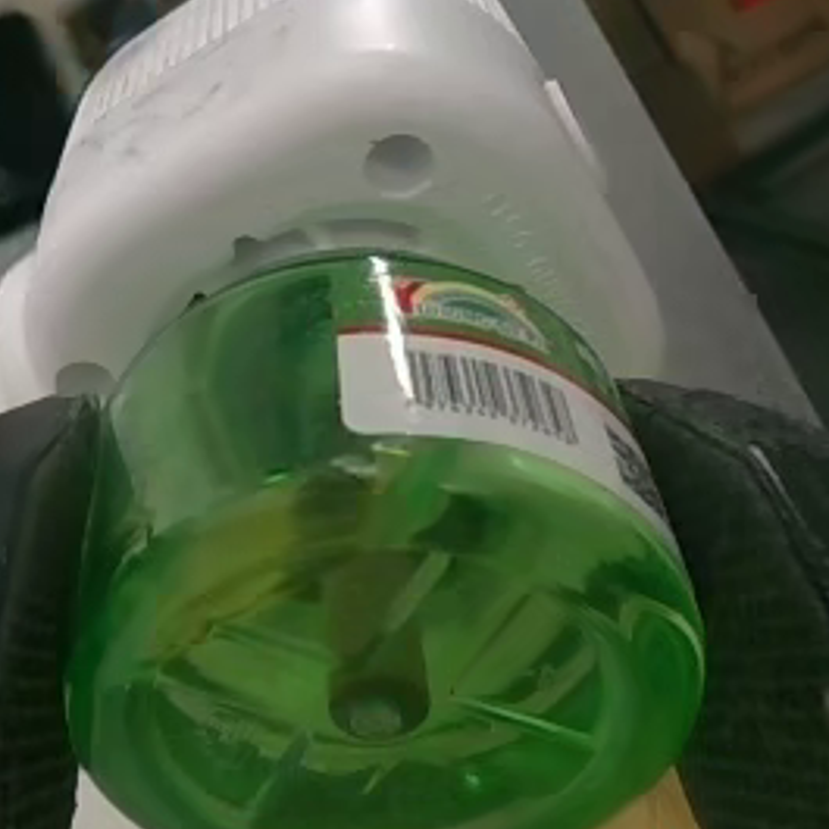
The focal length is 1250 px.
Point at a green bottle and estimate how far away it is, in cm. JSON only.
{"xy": [386, 649], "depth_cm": 8.0}
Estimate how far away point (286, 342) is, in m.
0.086
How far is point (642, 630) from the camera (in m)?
0.077
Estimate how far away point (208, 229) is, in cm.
10.6
